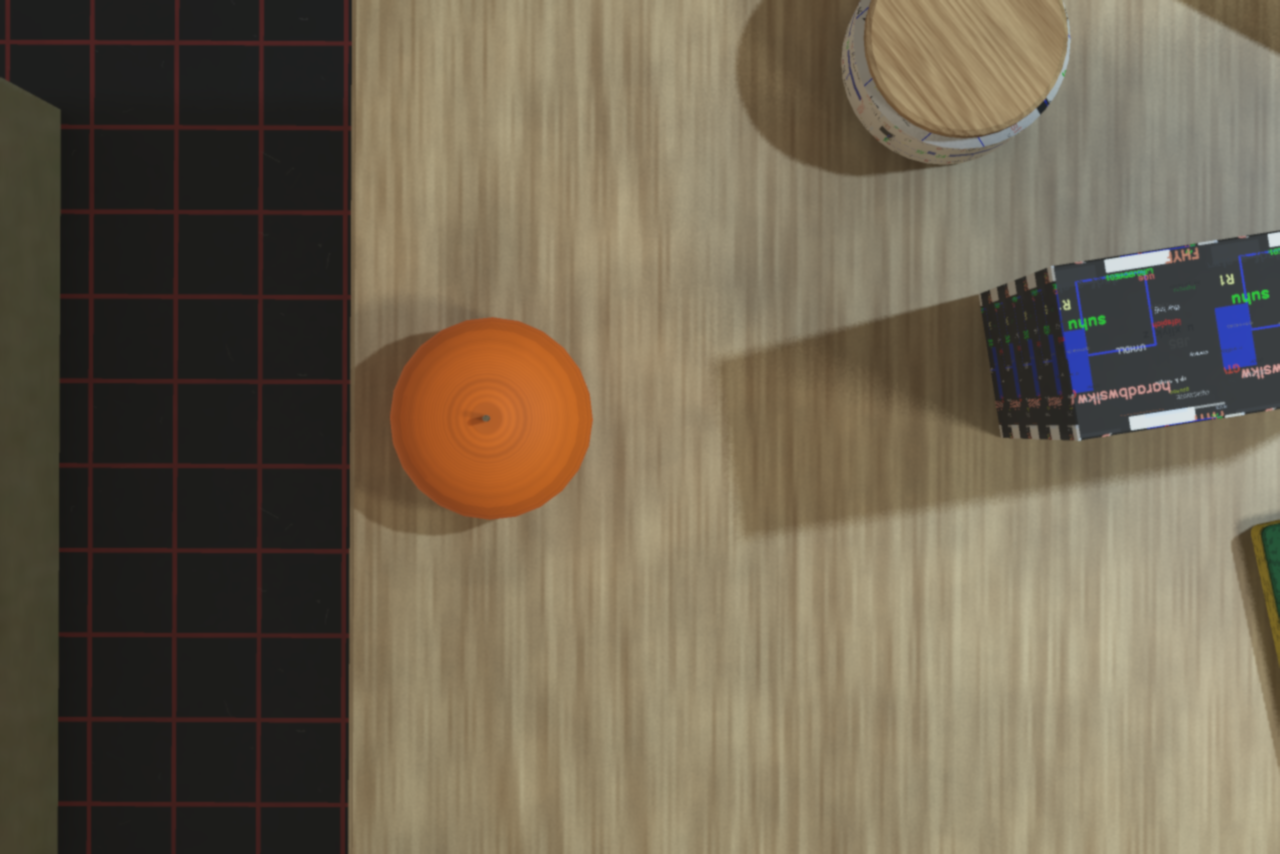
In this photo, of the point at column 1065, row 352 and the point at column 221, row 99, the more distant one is the point at column 221, row 99.
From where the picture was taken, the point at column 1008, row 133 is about 1.17 meters away.
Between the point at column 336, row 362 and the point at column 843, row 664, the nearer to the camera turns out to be the point at column 843, row 664.
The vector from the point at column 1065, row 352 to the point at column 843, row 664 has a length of 0.26 meters.
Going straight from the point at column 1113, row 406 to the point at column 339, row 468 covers 1.02 meters.
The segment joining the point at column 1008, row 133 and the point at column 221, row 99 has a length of 0.92 meters.
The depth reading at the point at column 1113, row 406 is 1.03 meters.
